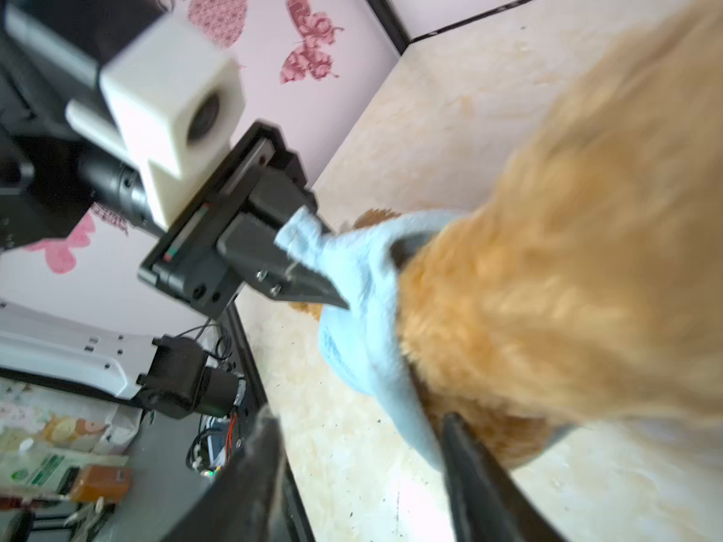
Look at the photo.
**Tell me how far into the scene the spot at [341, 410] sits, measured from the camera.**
approximately 35.3 cm

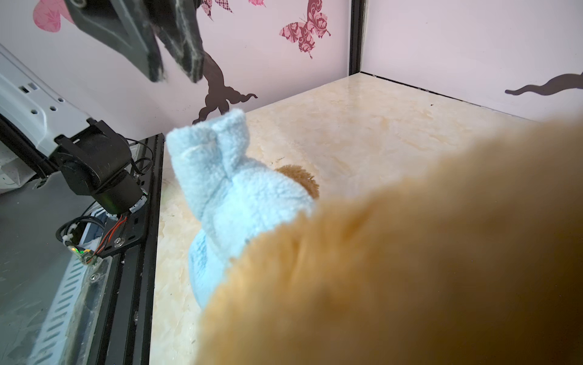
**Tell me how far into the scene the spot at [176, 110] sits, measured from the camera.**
approximately 63.4 cm

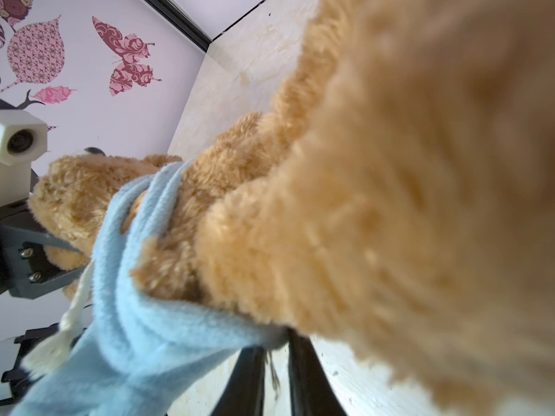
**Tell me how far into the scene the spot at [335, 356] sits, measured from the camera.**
approximately 19.0 cm

